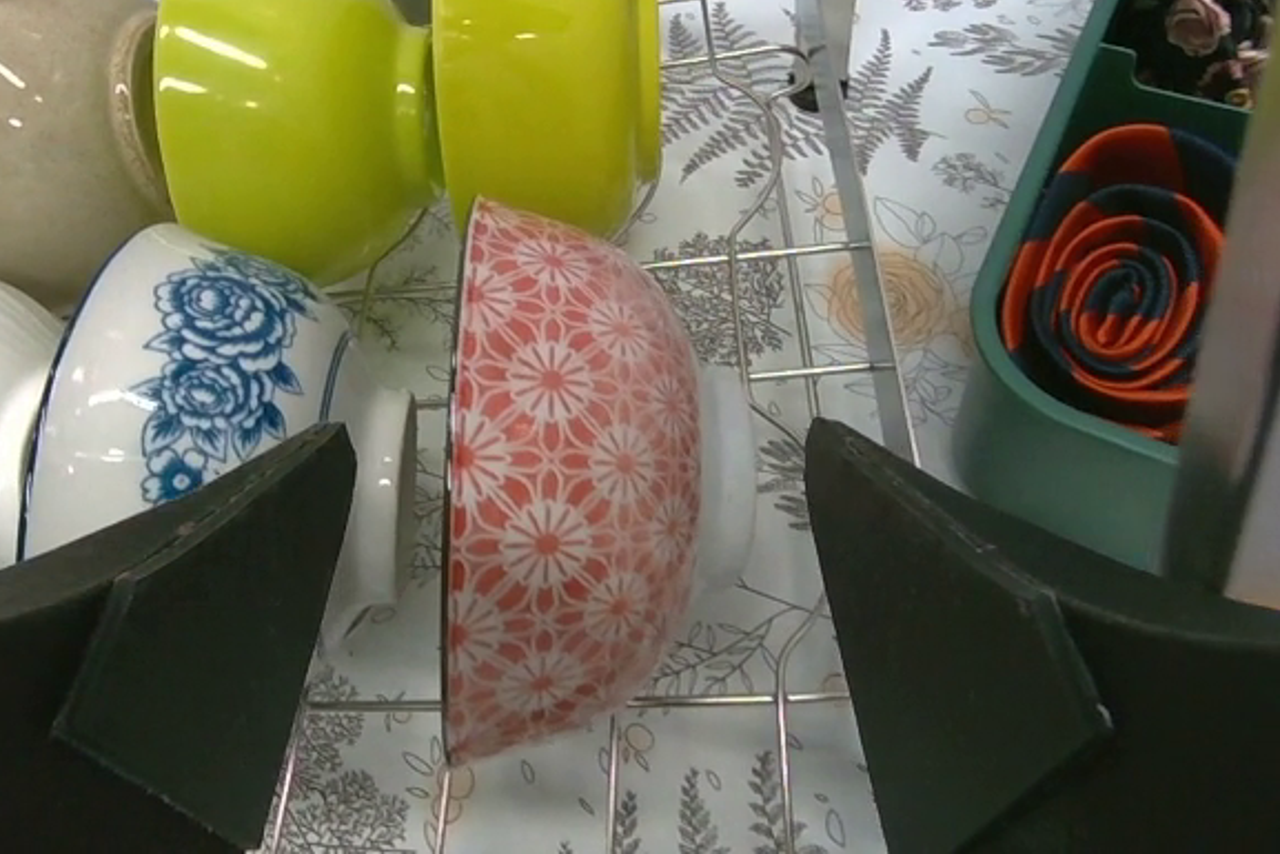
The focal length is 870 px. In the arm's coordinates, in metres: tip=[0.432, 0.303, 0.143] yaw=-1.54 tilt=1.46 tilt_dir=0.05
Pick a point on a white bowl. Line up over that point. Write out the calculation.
White bowl: at (200, 353)
Spot straight below the gripper: (576, 443)
Gap right in the image ≈ -0.068 m
Gap up in the image ≈ 0.017 m
Image right, in the arm's axes = (cos(yaw), sin(yaw)) = (cos(-1.54), sin(-1.54)) = (0.031, -1.000)
Image up, in the arm's axes = (-sin(yaw), cos(yaw)) = (1.000, 0.031)
Move = gap right * image right + gap up * image up = -0.068 * (0.031, -1.000) + 0.017 * (1.000, 0.031) = (0.015, 0.069) m
New position = tip + move = (0.432, 0.303) + (0.015, 0.069) = (0.447, 0.372) m
Length of the move = sqrt(0.015^2 + 0.069^2) = 0.071 m
Lined up before moving (within 0.02 m)? 0.071 >= 0.02, so no
